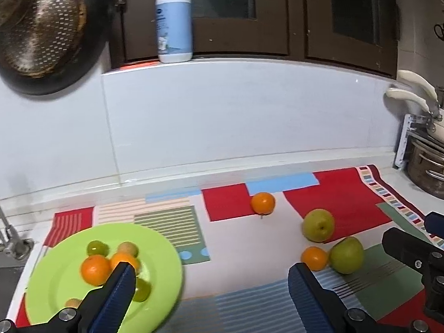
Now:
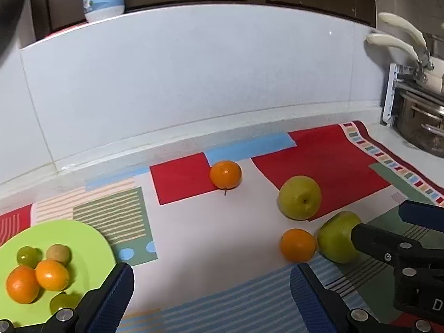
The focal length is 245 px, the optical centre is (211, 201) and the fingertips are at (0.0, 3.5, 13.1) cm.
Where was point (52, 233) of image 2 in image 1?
[118, 232]
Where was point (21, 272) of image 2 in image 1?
[98, 259]
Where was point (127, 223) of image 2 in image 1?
[184, 232]
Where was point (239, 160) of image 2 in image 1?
[273, 192]
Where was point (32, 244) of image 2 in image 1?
[101, 240]
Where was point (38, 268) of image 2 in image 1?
[114, 257]
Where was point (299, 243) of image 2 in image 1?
[315, 257]
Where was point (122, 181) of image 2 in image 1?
[178, 198]
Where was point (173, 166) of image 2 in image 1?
[221, 191]
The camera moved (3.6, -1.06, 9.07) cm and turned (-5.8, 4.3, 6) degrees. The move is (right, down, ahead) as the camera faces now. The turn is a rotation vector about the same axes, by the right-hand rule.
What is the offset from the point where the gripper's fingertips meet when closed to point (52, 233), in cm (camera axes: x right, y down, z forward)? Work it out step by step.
Match in image 1: (118, 232)
Lens distortion: too large to triangulate
Depth by eye ≈ 26.3 cm
Right of the camera ≈ -20.3 cm
Down from the camera ≈ 4.1 cm
Offset = (right, down, depth) − fingertips = (-20.3, 4.1, 26.3) − (0.0, 3.5, 13.1) = (-20.3, 0.6, 13.2) cm
Between the fingers? no
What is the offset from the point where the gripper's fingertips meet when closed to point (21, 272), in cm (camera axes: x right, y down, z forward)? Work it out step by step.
Match in image 1: (98, 259)
Lens distortion: too large to triangulate
Depth by eye ≈ 18.6 cm
Right of the camera ≈ -19.3 cm
Down from the camera ≈ 7.2 cm
Offset = (right, down, depth) − fingertips = (-19.3, 7.2, 18.6) − (0.0, 3.5, 13.1) = (-19.3, 3.7, 5.5) cm
Between the fingers? no
